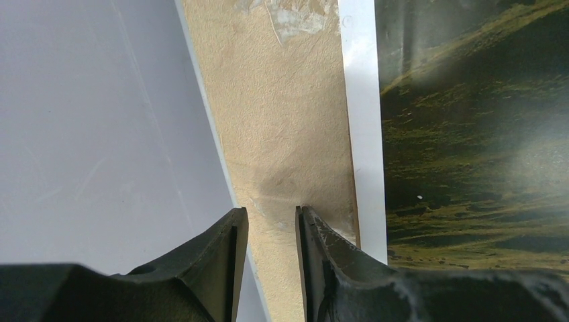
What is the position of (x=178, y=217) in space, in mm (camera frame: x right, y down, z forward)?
(-76, 37, 199)

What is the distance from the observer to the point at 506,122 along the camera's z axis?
9.2 cm

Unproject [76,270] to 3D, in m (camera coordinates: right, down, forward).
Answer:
(-0.026, 0.013, 0.035)

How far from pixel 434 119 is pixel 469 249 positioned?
56 millimetres

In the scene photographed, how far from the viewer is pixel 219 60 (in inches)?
5.50

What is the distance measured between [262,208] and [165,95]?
0.090 m

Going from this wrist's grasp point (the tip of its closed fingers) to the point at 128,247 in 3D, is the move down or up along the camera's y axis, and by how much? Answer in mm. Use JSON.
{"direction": "down", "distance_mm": 25}

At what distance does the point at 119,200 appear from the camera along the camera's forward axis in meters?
0.165

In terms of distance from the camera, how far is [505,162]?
9.6cm

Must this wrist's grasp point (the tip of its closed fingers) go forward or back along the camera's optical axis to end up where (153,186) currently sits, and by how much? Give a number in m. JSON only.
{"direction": "forward", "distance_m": 0.034}

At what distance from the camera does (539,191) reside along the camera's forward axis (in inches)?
3.73

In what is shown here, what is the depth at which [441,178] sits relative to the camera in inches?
4.28

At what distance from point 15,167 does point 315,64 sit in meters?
0.136

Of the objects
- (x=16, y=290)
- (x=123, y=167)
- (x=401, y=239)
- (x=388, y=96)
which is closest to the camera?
(x=16, y=290)

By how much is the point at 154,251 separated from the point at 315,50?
6.25 inches

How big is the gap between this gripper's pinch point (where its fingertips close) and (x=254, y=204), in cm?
2.2

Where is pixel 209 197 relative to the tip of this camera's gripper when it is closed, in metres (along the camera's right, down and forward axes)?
(-0.045, -0.002, 0.046)

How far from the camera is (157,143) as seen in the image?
0.596ft

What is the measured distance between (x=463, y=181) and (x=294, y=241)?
92 millimetres

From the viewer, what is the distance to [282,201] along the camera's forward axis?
0.155 metres

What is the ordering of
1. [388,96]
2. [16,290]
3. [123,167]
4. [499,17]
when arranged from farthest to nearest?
[123,167], [388,96], [499,17], [16,290]

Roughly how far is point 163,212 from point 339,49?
0.493 feet

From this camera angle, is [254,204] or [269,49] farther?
[254,204]

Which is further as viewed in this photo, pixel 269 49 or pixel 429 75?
pixel 269 49

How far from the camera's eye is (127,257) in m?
0.171

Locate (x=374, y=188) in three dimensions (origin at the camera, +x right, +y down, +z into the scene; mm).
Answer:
(37, 11, 125)

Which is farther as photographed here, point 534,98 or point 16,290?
point 534,98
